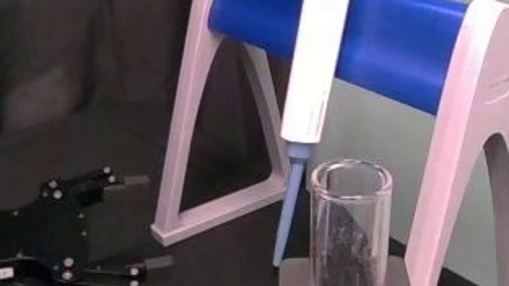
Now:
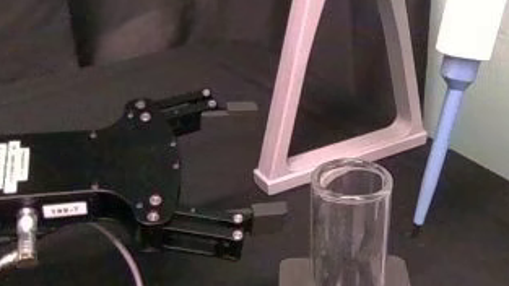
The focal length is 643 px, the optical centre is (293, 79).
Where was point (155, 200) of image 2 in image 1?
[68, 262]
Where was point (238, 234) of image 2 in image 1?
[134, 284]
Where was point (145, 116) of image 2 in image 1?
[57, 193]
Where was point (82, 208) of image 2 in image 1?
[9, 273]
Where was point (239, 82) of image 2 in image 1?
[140, 143]
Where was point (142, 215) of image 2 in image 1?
[58, 274]
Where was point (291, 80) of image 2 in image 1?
[179, 149]
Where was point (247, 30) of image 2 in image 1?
[145, 92]
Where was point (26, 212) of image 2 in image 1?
out of view
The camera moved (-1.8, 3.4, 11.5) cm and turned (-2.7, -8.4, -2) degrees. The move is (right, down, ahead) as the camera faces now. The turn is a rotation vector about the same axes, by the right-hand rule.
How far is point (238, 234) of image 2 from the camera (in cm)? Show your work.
Same point in image 1: (134, 284)
Lens distortion: small
With the camera's turn undone = (134, 284) rotated by (2.7, 8.4, 2) degrees = (226, 243)
Parallax in x = 226 − 238 = -12 px
Pixels from centre = 226 − 293 = -67 px
Depth = (focal length × move right − pixels from centre × move ahead) ÷ parallax = (643 × (-1.8) − (-67) × 11.5) ÷ (-12) = (-1157.4 − (-770.5)) ÷ (-12) = -386.9 ÷ (-12) = 32.2 cm
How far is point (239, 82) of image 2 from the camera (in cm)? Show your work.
Same point in image 1: (140, 143)
Lens distortion: small
With the camera's turn undone = (140, 143) rotated by (2.7, 8.4, 2) degrees = (236, 108)
Parallax in y = 108 − 82 = 26 px
Pixels from centre = 108 − 79 = 29 px
Depth = (focal length × move down − pixels from centre × move ahead) ÷ parallax = (643 × 3.4 − 29 × 11.5) ÷ 26 = (2186.2 − 333.5) ÷ 26 = 1852.7 ÷ 26 = 71.3 cm
